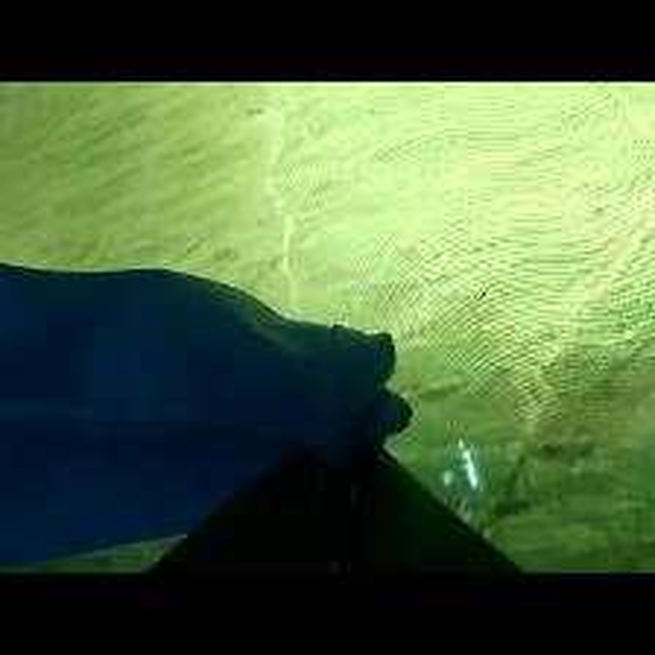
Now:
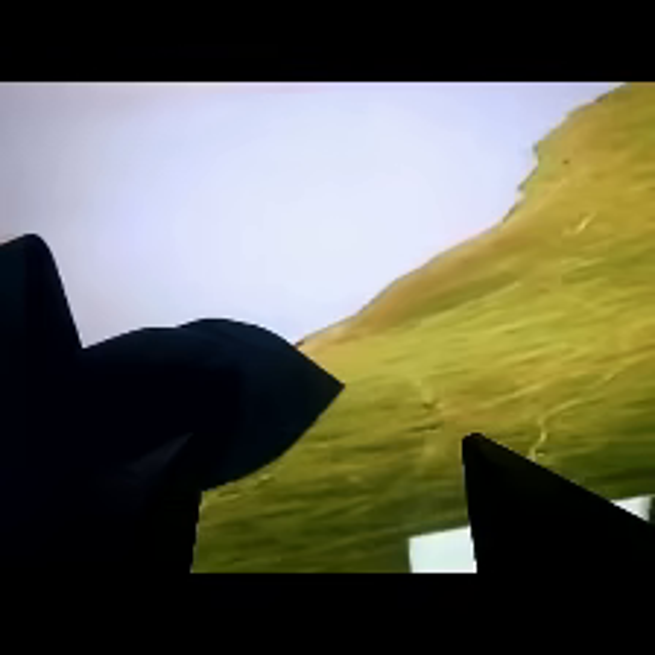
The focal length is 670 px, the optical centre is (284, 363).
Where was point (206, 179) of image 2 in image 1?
out of view
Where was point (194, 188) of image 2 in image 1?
out of view
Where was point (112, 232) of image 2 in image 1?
out of view
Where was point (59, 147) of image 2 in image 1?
out of view
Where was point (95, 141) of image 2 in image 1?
out of view
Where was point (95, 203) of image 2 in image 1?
out of view
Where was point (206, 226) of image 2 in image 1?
out of view
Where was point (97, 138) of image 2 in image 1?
out of view
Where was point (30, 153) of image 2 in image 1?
out of view
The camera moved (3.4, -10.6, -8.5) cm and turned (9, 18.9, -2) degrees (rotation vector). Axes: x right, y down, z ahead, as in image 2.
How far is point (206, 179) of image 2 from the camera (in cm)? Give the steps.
Match in image 1: out of view, so can't triangulate
Depth ≈ 29.8 cm
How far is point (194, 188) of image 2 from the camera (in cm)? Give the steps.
Match in image 1: out of view, so can't triangulate
Depth ≈ 29.8 cm
